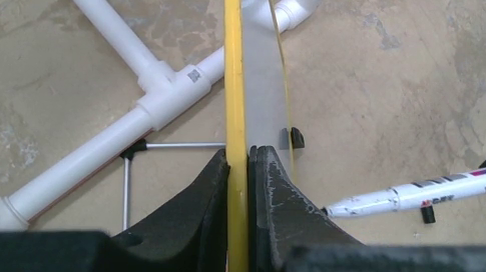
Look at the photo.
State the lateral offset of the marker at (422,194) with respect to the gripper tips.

6.6 cm right

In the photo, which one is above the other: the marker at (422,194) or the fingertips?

the fingertips

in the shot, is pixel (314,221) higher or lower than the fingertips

lower

